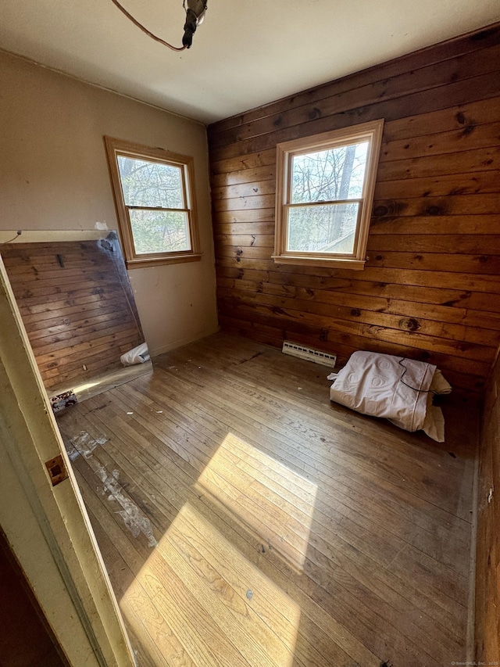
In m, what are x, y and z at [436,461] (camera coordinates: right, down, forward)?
(1.16, 0.80, 1.67)

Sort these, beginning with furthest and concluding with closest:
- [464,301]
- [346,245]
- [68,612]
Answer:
[346,245] > [464,301] > [68,612]

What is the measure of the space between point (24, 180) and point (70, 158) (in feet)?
1.30

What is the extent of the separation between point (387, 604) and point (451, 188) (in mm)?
2404

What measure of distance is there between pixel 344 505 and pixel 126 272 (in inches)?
102

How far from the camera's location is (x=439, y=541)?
1249 mm

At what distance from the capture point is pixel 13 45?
1.66m

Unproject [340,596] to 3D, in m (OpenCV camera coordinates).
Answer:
(0.36, 1.06, 1.08)

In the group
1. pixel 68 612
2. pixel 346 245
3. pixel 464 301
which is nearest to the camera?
pixel 68 612

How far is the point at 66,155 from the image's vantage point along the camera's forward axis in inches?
82.5

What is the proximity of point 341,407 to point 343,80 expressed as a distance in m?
2.58

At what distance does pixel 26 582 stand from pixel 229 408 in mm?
1739

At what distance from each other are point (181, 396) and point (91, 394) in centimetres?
80

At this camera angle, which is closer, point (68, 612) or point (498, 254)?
point (68, 612)

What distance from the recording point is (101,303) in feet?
8.13

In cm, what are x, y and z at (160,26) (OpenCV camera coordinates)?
(-51, -175, 152)

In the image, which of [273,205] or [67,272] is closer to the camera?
[67,272]

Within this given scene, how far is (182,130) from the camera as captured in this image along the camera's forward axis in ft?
9.14

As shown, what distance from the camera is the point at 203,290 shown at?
3.46 meters

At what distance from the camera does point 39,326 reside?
2109 millimetres

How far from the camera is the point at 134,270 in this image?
2701mm

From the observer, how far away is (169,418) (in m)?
2.08

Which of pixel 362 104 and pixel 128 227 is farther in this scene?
pixel 128 227
